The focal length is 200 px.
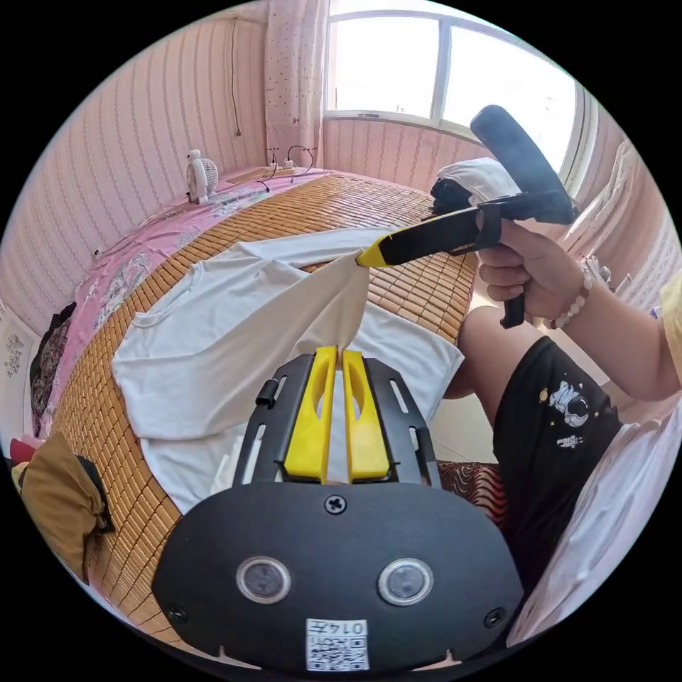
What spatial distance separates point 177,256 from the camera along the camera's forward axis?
19.77 inches

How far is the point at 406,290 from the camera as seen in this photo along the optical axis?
1.340 ft

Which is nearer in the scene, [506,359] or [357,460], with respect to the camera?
[357,460]

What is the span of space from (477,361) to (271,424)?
0.387 metres

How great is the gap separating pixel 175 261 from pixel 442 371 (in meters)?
0.816

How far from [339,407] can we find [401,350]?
0.458 ft

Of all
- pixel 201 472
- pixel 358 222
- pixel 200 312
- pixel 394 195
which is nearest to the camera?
pixel 201 472

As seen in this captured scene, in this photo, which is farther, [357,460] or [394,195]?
[394,195]

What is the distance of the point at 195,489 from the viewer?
20.3 centimetres

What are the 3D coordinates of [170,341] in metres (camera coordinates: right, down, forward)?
(-0.366, -0.015, 0.330)

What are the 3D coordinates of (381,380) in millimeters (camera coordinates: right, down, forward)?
(19, 16, 97)

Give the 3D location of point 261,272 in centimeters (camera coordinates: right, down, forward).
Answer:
(-18.7, -17.4, 41.7)

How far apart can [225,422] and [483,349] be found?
1.503 ft

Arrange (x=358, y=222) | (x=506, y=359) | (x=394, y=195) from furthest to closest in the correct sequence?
(x=394, y=195) → (x=358, y=222) → (x=506, y=359)

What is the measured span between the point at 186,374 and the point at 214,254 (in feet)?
1.274

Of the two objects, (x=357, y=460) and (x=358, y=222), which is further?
(x=358, y=222)

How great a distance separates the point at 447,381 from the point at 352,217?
587mm

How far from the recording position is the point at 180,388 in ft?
0.927

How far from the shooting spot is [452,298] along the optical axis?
405 mm

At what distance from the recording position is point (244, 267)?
0.433 meters

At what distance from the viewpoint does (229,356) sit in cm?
31.5

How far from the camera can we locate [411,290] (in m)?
0.408

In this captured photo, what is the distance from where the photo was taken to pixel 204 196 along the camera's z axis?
2.432 feet
